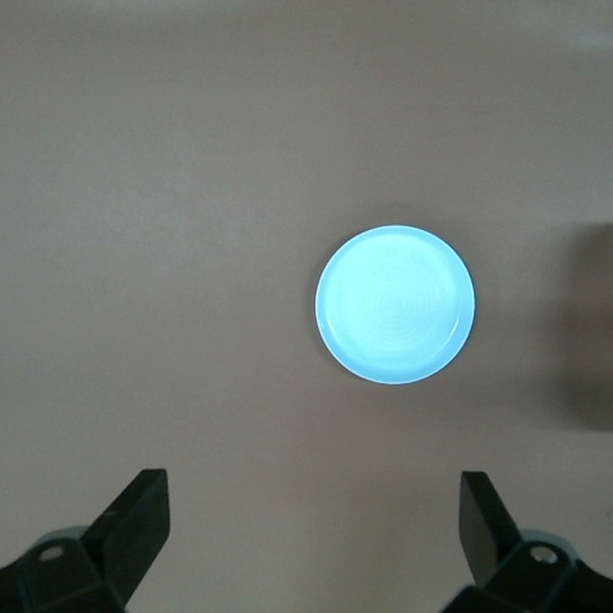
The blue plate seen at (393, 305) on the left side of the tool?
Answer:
No.
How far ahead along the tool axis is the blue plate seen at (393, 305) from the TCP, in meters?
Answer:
0.435 m.
